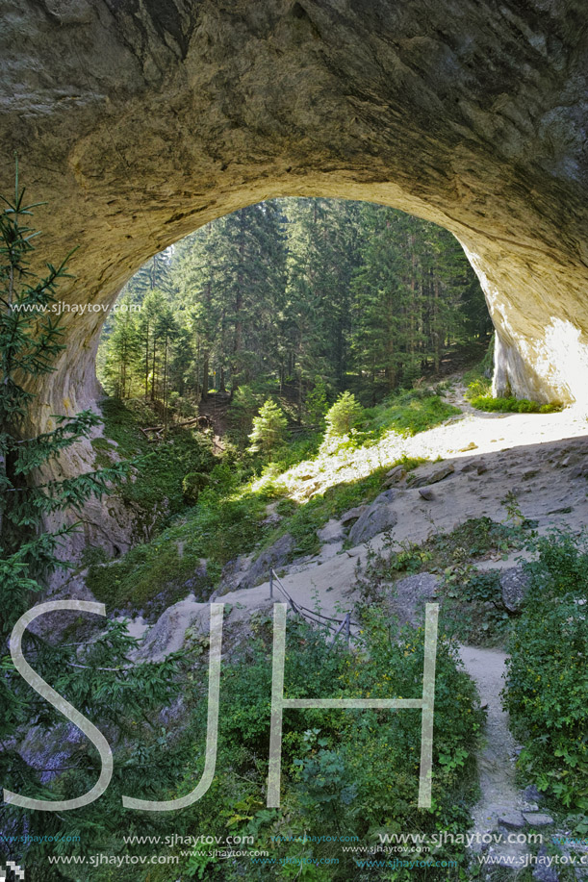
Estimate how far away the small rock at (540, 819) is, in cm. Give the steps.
Opposite edges: (524, 819), (553, 819)
True span ≈ 22.6 cm
Apparent span = 553 - 524 = 29 px
Focal length ≈ 470 px
Depth = focal length * true span / apparent span = 470 * 22.6 / 29 = 366.3 cm
